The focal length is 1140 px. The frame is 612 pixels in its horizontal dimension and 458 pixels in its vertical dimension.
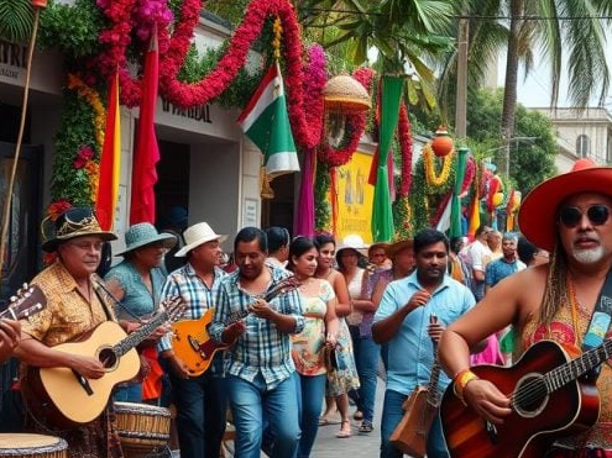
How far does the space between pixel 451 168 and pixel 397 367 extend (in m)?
16.1

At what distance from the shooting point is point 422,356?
7.52 meters

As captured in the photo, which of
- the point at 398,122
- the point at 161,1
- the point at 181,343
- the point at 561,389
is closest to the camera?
the point at 561,389

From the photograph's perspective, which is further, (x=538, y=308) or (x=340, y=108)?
(x=340, y=108)

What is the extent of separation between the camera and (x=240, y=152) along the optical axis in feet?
46.8

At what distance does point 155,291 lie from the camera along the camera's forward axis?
8.56m

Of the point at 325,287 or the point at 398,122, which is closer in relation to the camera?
the point at 325,287

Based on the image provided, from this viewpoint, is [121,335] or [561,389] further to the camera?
[121,335]

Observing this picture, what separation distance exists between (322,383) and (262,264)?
4.50ft

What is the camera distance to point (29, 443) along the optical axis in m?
5.67

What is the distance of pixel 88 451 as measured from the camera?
6.41m

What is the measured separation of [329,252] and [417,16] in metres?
3.59

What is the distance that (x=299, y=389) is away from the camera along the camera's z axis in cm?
889

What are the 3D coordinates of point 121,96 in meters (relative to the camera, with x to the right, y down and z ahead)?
(-1.62, -1.16, 9.95)

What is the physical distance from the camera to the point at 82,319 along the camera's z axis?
20.6 feet

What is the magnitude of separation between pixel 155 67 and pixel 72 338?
14.0 ft

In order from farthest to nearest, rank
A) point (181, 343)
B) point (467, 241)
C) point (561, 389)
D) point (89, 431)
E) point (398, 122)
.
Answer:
point (467, 241), point (398, 122), point (181, 343), point (89, 431), point (561, 389)

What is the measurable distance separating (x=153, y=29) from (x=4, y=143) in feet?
5.48

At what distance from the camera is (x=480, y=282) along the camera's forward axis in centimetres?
1741

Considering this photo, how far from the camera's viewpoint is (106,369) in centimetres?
628

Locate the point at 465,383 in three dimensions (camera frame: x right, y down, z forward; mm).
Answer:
(603, 587, 4395)

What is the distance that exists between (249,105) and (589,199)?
28.4ft

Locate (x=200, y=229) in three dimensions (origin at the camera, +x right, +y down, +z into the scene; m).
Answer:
(-0.78, 0.00, 8.44)
